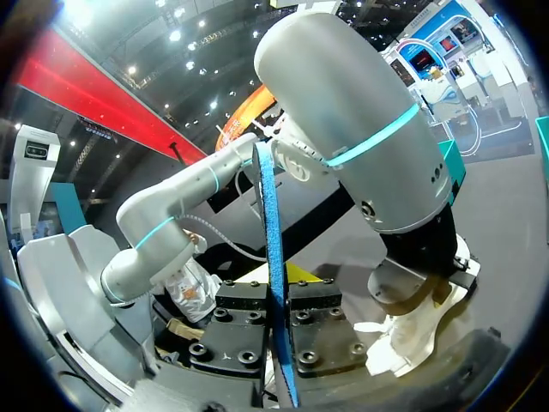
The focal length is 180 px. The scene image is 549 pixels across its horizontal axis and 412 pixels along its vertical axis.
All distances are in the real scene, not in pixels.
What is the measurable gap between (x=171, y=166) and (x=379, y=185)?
664.9 cm

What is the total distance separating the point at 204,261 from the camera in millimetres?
2529

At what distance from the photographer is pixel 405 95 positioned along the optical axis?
0.081m

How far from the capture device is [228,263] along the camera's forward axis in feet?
8.543

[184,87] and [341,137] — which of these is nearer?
[341,137]

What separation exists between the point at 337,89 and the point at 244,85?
21.961 ft

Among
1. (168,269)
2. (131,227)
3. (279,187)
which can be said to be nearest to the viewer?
(131,227)

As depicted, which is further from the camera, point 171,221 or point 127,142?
point 127,142

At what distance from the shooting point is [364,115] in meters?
0.090

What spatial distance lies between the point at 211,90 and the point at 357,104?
6.178m

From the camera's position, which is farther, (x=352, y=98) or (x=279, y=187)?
(x=279, y=187)

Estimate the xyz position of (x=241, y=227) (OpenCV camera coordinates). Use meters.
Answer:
(-0.545, 0.447, 2.634)

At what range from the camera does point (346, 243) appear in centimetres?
72.0

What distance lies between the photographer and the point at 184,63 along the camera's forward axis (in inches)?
131.66

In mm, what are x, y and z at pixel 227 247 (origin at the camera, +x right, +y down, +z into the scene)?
(-762, 754, 2602)

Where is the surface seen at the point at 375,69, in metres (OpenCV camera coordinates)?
(0.059, -0.079, 0.079)

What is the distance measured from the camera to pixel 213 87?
475.9cm

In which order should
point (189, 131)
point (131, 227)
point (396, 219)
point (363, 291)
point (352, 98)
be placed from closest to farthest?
1. point (352, 98)
2. point (396, 219)
3. point (131, 227)
4. point (363, 291)
5. point (189, 131)

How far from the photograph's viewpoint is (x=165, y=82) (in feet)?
11.570

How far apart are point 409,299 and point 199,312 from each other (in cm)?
128.9

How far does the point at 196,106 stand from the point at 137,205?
19.932 feet

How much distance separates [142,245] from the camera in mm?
280

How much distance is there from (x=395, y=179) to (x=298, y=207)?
261.7 centimetres
